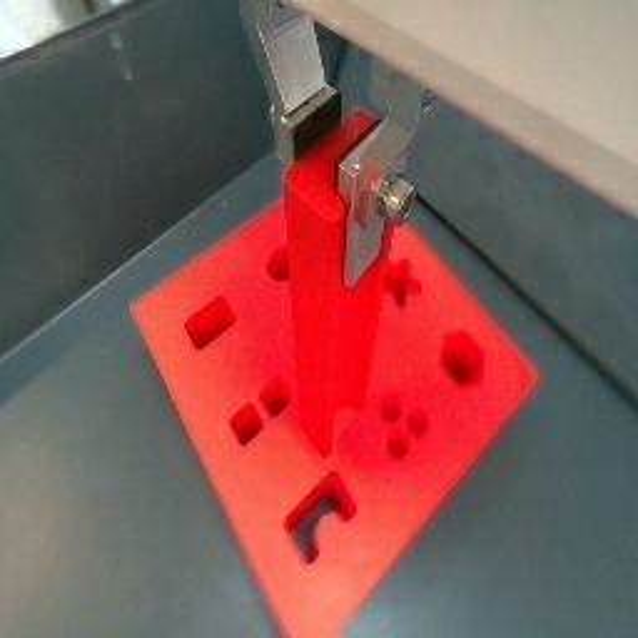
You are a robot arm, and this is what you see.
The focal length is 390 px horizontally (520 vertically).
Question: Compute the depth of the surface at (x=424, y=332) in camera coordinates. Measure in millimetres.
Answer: About 307 mm.

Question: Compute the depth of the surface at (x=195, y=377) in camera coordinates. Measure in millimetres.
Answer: About 282 mm.

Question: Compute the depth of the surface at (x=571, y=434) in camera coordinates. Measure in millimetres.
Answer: About 331 mm.

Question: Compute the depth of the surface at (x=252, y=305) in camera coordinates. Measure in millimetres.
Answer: About 309 mm.

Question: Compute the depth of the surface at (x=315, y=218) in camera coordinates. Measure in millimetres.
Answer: About 123 mm.

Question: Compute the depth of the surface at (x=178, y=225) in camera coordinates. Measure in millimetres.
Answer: About 406 mm.

